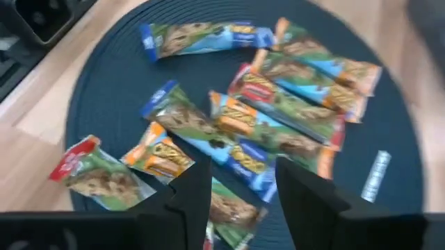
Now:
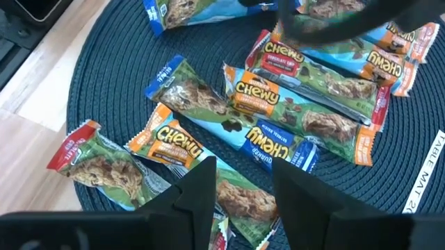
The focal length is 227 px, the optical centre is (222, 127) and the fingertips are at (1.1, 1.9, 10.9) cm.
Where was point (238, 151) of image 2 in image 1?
[222, 165]
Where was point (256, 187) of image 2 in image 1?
[237, 197]
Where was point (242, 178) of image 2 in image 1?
[225, 189]
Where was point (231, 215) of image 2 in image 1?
[215, 221]
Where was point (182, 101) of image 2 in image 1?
[174, 121]
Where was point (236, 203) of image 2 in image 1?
[220, 210]
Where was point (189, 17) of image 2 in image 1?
[182, 48]
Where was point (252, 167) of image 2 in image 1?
[233, 180]
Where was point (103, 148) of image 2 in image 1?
[103, 161]
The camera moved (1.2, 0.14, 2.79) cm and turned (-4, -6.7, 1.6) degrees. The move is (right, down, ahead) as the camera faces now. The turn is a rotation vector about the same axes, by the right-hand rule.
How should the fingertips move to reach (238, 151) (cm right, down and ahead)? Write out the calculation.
Same point in image 1: (222, 165)
Lens distortion: small, but there's too little parallax to triangulate reliably
Depth ≈ 17.4 cm
Right of the camera = (x - centre x) · depth / focal length = (238 - 222) · 17.4 / 227 = 1.2 cm
Down from the camera = (y - centre y) · depth / focal length = (151 - 127) · 17.4 / 227 = 1.8 cm
Offset = (right, down, depth) - fingertips = (1.2, 1.8, 17.4) - (1.1, 1.9, 10.9) = (0.1, -0.1, 6.5) cm
Between the fingers? no
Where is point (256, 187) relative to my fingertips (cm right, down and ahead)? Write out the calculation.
Same point in image 1: (237, 197)
Lens distortion: small
Without the rotation = (237, 197) rotated by (4, 6.7, -1.6) degrees = (265, 180)
Disparity in x = 265 - 256 = 9 px, too small to triangulate
Depth ≈ 16.3 cm
Right of the camera = (x - centre x) · depth / focal length = (256 - 222) · 16.3 / 227 = 2.4 cm
Down from the camera = (y - centre y) · depth / focal length = (187 - 127) · 16.3 / 227 = 4.3 cm
Offset = (right, down, depth) - fingertips = (2.4, 4.3, 16.3) - (1.1, 1.9, 10.9) = (1.3, 2.4, 5.4) cm
Between the fingers? no
